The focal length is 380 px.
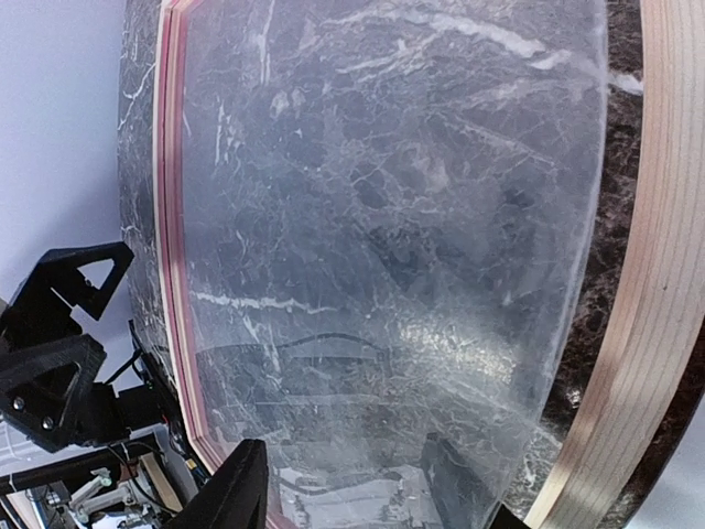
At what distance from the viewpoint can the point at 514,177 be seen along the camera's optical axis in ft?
0.303

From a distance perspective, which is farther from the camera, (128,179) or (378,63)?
(128,179)

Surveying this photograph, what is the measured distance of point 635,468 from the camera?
71 millimetres

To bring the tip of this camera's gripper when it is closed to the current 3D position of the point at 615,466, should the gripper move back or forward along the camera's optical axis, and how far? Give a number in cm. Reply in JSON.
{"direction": "back", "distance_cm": 1.9}

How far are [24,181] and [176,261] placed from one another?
1.404 feet

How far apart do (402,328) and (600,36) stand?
111mm

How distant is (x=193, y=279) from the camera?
0.289m

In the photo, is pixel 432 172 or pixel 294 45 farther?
pixel 294 45

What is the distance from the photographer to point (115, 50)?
488mm

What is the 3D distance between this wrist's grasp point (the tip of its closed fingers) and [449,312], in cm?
5.5

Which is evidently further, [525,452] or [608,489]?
[525,452]

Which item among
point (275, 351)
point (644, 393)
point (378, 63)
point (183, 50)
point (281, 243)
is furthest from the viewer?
point (183, 50)

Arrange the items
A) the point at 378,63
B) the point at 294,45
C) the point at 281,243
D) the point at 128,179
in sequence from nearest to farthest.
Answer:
1. the point at 378,63
2. the point at 294,45
3. the point at 281,243
4. the point at 128,179

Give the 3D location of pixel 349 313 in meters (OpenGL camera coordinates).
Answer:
(0.003, -0.019, -0.152)

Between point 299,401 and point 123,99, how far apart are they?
0.505 meters

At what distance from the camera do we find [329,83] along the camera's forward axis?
138mm

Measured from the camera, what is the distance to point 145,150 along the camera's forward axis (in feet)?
1.196

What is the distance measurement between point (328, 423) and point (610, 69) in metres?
0.182

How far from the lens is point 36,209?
473 millimetres

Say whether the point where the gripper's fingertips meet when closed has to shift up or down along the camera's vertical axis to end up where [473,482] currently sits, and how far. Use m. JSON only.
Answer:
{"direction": "down", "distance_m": 0.026}

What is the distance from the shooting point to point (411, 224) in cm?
12.2

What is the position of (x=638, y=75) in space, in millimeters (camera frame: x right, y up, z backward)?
(69, 44, -61)

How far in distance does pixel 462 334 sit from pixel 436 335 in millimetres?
10

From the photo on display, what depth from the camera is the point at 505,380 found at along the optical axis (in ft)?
0.340

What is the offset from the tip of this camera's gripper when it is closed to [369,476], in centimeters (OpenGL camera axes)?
(1.3, -4.9, -6.8)

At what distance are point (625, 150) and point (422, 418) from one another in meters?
0.111

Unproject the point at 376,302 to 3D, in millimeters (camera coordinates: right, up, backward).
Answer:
(13, -14, -139)
